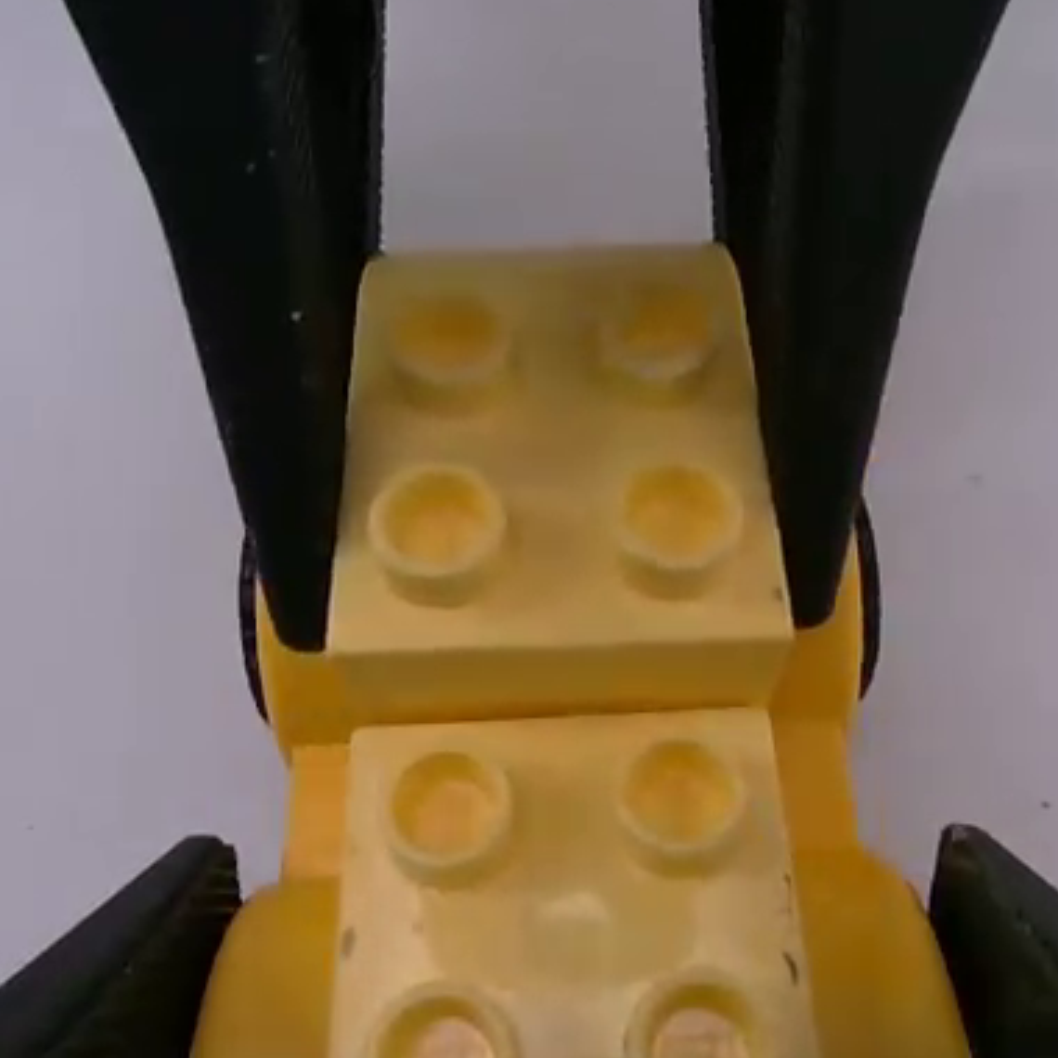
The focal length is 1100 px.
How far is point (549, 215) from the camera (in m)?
0.172
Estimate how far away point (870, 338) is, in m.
0.074
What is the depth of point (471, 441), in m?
0.087
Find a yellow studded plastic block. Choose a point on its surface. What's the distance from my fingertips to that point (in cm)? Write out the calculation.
Where the fingertips would meet: pixel (579, 897), depth ≈ 9.5 cm
Yellow studded plastic block: pixel (572, 970), depth ≈ 7.3 cm
Ahead = object depth - fingertip depth = 7.3 - 9.5 = -2.2 cm
Right of the fingertips ≈ -0.1 cm
Down from the fingertips ≈ -0.3 cm
Distance = √(ahead² + right² + down²) = √((-2.2)² + (-0.1)² + (-0.3)²) = 2.2 cm
